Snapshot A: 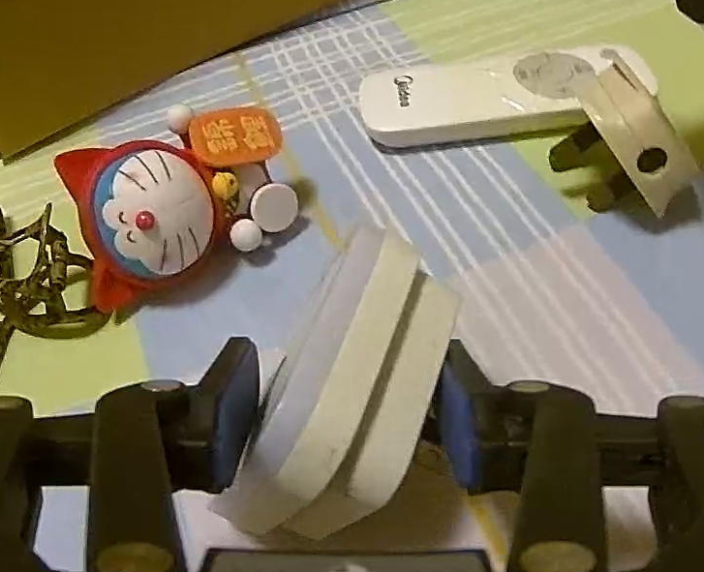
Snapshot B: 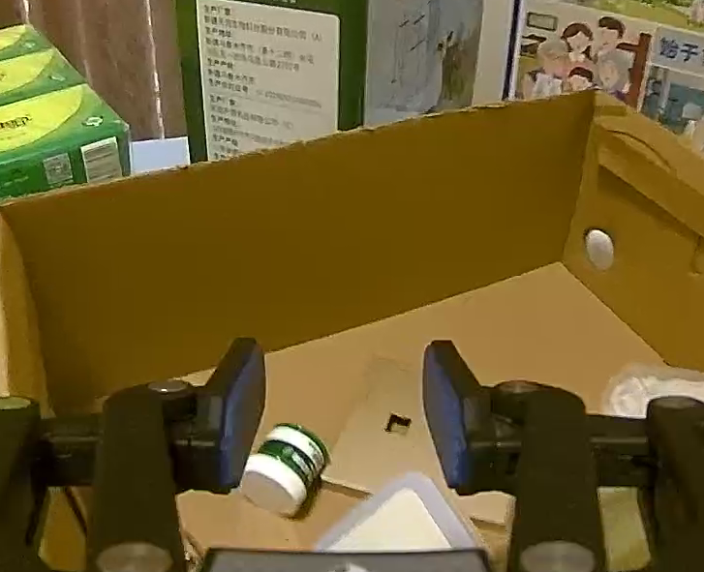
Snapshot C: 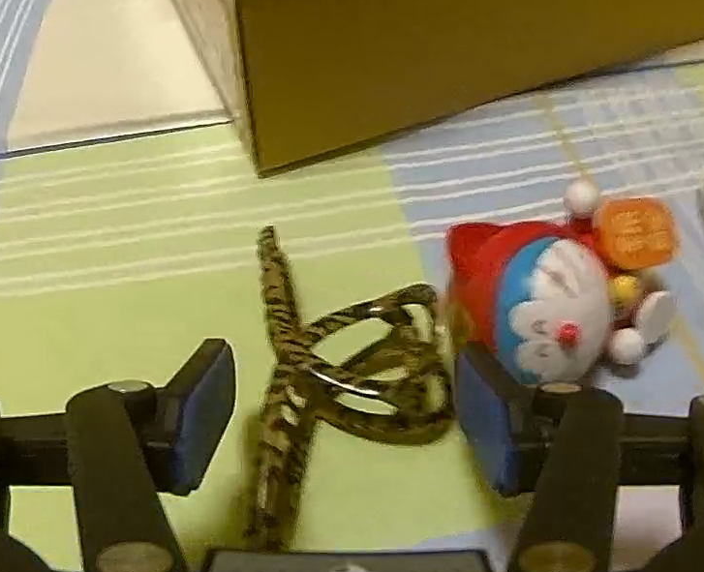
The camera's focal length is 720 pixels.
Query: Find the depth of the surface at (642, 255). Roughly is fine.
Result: Roughly 187 millimeters
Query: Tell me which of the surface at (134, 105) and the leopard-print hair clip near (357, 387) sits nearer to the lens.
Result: The leopard-print hair clip near (357, 387)
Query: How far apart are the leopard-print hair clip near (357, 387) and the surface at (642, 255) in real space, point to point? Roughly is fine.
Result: Roughly 85 millimeters
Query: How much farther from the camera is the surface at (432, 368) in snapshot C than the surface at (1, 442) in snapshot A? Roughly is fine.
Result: 106 millimeters
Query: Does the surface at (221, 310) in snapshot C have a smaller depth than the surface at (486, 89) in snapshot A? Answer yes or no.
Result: Yes
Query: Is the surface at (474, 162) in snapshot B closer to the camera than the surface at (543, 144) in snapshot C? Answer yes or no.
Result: No
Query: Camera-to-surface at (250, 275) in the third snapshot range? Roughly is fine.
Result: Roughly 228 millimeters
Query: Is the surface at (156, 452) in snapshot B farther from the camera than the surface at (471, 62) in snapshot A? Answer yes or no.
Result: No
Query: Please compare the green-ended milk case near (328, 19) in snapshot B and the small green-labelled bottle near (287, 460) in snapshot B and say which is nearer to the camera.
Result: The small green-labelled bottle
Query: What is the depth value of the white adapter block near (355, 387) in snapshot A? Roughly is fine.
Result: Roughly 123 millimeters
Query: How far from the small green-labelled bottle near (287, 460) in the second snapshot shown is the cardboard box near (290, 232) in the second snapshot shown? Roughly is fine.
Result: Roughly 112 millimeters
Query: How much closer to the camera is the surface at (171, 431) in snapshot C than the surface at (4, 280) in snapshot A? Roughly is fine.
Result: 122 millimeters
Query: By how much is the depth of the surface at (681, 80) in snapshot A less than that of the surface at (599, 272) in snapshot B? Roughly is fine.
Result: 168 millimeters
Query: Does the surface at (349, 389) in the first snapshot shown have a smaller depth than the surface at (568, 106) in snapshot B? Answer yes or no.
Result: Yes
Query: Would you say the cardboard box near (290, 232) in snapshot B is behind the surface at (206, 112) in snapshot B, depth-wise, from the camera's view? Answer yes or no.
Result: No
